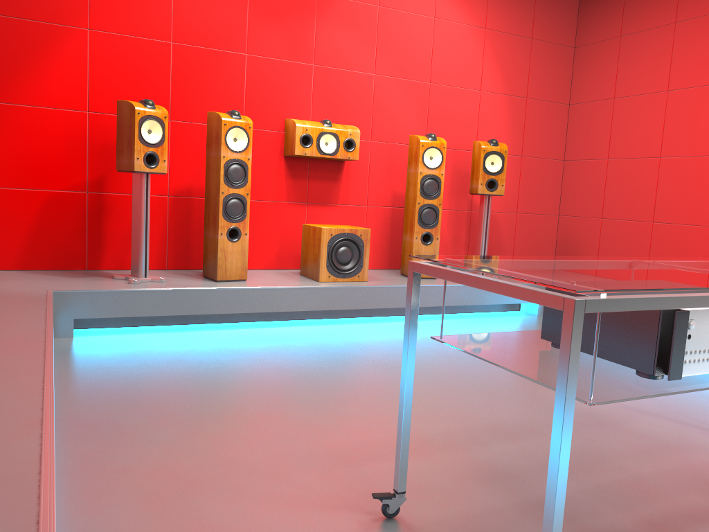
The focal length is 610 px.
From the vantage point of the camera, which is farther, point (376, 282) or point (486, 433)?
point (376, 282)

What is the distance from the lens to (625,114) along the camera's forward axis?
16.4ft

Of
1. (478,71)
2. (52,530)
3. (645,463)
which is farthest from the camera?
(478,71)

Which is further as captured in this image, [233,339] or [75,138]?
[75,138]

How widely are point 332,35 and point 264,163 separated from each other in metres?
1.07

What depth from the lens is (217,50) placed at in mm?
4140

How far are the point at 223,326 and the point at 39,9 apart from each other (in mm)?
2185

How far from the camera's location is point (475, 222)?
5265 millimetres

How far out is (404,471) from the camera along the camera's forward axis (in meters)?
1.58

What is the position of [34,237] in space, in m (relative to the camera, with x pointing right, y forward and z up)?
(-1.98, 3.80, 0.17)

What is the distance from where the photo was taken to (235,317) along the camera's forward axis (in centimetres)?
382

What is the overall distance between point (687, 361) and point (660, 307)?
205 mm

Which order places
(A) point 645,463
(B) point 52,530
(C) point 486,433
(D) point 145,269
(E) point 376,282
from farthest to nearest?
(E) point 376,282 → (D) point 145,269 → (C) point 486,433 → (A) point 645,463 → (B) point 52,530

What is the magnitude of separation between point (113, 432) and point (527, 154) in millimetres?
4382

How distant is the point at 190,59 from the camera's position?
4074 mm

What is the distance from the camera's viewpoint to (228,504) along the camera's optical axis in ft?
5.32

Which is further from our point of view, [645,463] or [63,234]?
[63,234]

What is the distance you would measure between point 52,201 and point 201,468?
2.65 m

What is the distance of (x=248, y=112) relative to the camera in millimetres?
4286

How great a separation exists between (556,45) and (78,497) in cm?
521

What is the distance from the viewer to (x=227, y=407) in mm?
2337

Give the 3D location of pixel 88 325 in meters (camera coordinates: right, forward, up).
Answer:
(-1.49, 3.45, -0.34)

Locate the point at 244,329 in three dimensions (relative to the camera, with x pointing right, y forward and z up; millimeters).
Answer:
(-657, 3654, -377)
